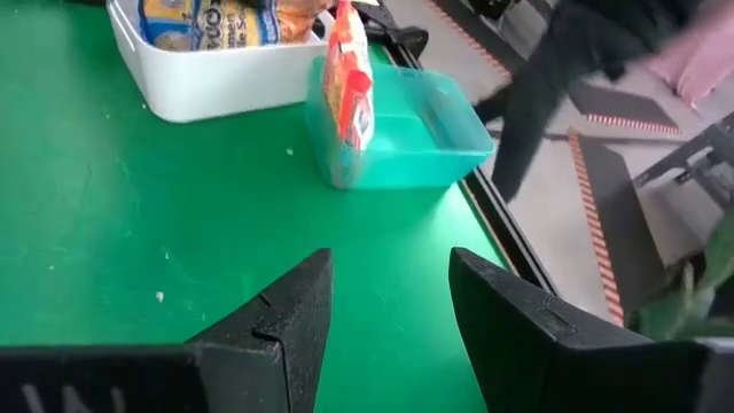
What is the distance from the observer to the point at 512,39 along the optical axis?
3.075m

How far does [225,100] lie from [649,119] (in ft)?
12.758

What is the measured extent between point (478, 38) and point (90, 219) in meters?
3.059

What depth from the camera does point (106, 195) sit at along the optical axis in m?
0.281

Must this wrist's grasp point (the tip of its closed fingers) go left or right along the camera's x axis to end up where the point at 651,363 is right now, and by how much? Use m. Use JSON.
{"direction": "right", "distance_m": 0.022}

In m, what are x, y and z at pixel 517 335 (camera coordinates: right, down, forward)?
(0.029, 0.025, 0.070)

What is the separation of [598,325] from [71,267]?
0.298 metres

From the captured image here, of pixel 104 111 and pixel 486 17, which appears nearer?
pixel 104 111

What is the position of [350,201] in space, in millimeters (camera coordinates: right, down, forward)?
(-15, -3, 369)

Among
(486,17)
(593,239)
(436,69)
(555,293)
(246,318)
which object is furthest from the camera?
(486,17)

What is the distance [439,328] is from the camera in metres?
0.328

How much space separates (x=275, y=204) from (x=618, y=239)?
2.216m

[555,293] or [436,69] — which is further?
[436,69]

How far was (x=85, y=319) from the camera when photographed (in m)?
0.233

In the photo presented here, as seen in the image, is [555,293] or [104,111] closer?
[104,111]

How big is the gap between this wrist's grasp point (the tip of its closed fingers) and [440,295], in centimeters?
25.6

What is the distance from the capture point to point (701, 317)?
197mm

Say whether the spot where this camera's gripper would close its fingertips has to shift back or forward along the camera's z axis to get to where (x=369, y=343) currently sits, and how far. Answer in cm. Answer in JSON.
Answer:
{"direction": "forward", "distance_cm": 18.7}

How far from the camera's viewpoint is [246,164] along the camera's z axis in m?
0.346

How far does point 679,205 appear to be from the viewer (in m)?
2.488

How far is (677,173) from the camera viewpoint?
8.540 feet

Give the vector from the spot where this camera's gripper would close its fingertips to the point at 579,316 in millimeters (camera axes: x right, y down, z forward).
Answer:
(28, 2, -42)

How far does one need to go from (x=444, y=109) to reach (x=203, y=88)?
270 mm

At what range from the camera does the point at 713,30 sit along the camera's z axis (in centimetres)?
354.8

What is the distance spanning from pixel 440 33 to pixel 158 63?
2679 mm

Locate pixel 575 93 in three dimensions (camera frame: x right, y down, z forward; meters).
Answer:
(1.645, -0.870, 2.918)

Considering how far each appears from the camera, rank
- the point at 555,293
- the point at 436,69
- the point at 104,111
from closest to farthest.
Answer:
the point at 104,111
the point at 555,293
the point at 436,69
